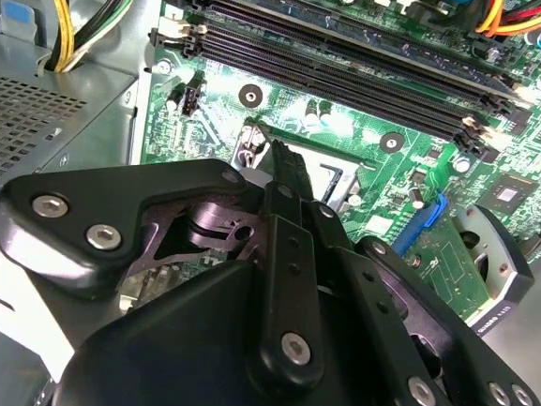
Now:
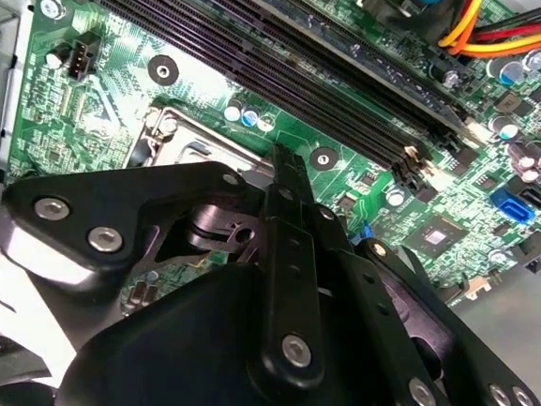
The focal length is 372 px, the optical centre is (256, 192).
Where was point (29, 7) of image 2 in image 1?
[145, 69]
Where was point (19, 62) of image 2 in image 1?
[140, 111]
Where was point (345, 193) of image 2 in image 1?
[415, 169]
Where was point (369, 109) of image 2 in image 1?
[425, 93]
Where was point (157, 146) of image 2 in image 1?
[251, 158]
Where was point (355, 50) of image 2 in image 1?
[406, 49]
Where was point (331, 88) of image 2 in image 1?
[389, 83]
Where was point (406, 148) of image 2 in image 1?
[464, 120]
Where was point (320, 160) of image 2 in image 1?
[389, 144]
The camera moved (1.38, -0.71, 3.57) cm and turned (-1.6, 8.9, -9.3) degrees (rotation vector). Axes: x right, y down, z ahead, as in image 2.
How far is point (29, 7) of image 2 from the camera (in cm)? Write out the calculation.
In image 1: (145, 69)
Lens distortion: small
With the camera's turn undone = (145, 69) rotated by (1.6, -8.9, 9.3) degrees = (102, 28)
Disparity in x = 102 − 29 = 73 px
Pixels from centre = 102 − 256 = -154 px
Depth = (focal length × move right − pixels from centre × move ahead) / disparity = (372 × 1.38 − (-154) × 3.57) / 73 = (513.36 − (-549.78)) / 73 = 1063.14 / 73 = 14.6 cm
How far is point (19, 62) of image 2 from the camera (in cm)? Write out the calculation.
In image 1: (140, 111)
Lens distortion: small
With the camera's turn undone = (140, 111) rotated by (1.6, -8.9, 9.3) degrees = (89, 71)
Disparity in x = 89 − 19 = 70 px
Pixels from centre = 89 − 256 = -167 px
Depth = (focal length × move right − pixels from centre × move ahead) / disparity = (372 × 1.38 − (-167) × 3.57) / 70 = (513.36 − (-596.19)) / 70 = 1109.55 / 70 = 15.9 cm
